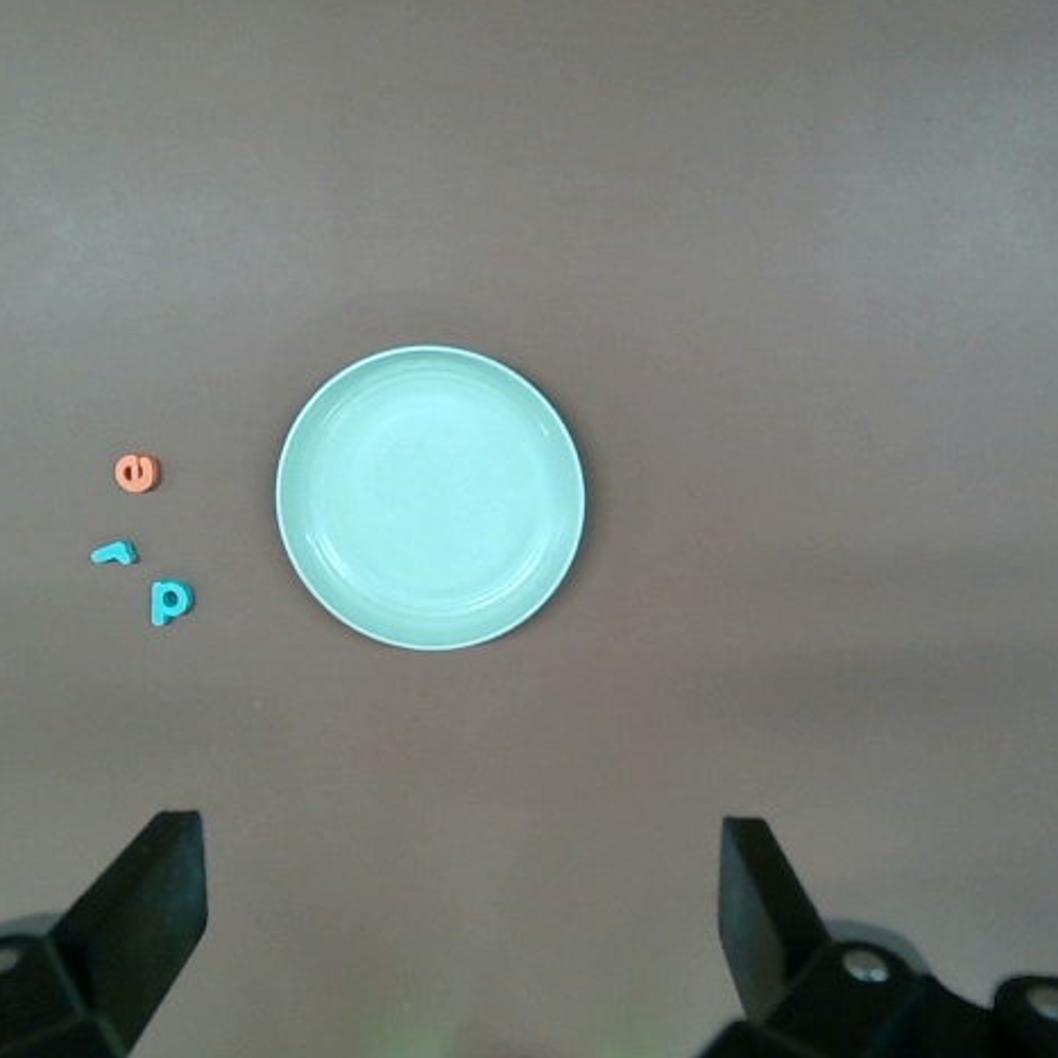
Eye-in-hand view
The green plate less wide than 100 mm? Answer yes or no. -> No.
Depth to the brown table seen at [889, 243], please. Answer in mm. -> 561 mm.
